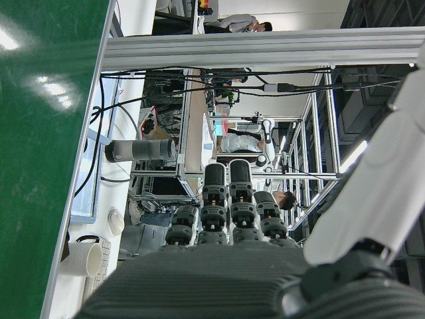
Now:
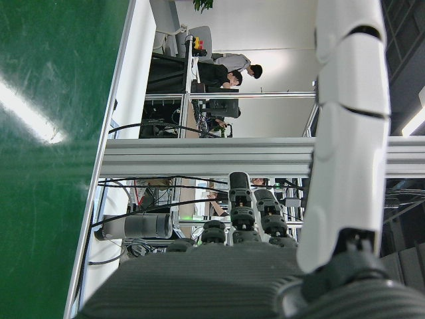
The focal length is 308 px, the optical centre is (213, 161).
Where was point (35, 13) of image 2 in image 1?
out of view
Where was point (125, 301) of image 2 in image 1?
on the gripper
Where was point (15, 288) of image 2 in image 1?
[49, 69]
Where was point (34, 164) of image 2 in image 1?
out of view
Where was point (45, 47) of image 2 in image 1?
out of view
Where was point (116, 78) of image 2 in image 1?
out of view
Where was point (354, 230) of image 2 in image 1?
on the gripper
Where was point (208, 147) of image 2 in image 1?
[198, 40]
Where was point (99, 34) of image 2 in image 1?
out of view
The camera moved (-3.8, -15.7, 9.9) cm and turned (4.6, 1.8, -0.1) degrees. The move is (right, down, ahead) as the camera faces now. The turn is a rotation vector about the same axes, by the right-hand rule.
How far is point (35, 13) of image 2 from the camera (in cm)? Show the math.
Match in image 1: out of view, so can't triangulate
Depth ≈ 23.5 cm
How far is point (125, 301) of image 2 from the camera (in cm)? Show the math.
Match in image 1: it moves with the camera, so can't triangulate
Depth ≈ 8.6 cm
